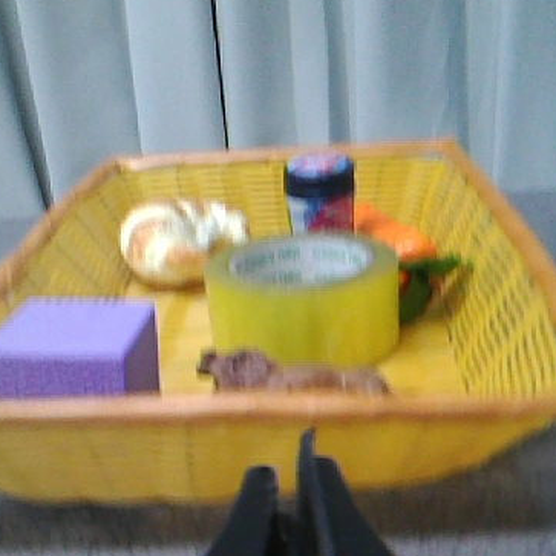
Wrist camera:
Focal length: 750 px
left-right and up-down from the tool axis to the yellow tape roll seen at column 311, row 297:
Right: 1.2cm, down: 5.4cm.
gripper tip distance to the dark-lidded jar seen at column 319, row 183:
39.2cm.
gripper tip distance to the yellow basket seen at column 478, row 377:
26.7cm.
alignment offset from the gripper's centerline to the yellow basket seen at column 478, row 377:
Right: 9.2cm, down: 8.6cm.
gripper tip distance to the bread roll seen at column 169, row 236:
41.5cm.
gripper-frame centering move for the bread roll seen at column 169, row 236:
Left: 8.1cm, down: 6.0cm.
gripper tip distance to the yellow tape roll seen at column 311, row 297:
26.6cm.
